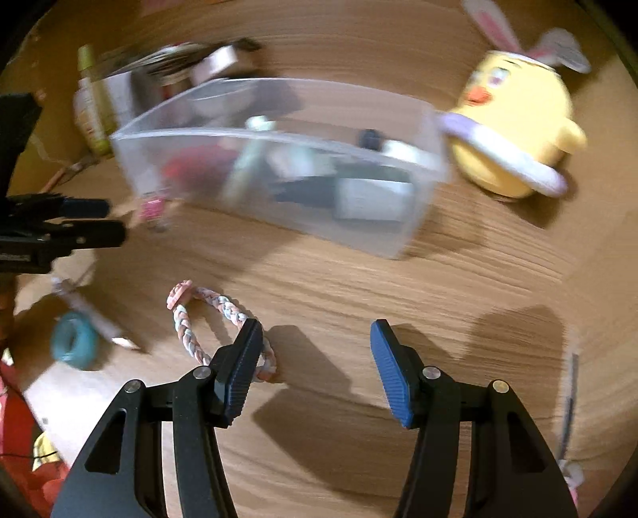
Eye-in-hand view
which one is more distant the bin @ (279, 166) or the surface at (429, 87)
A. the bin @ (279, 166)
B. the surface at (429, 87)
B
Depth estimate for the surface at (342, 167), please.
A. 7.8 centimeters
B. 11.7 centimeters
B
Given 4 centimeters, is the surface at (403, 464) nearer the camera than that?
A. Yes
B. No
B
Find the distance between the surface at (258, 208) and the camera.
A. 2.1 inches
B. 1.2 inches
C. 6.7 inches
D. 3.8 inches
C
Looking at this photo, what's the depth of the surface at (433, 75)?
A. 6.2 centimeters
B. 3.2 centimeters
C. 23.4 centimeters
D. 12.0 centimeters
C
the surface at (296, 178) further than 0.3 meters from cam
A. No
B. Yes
A
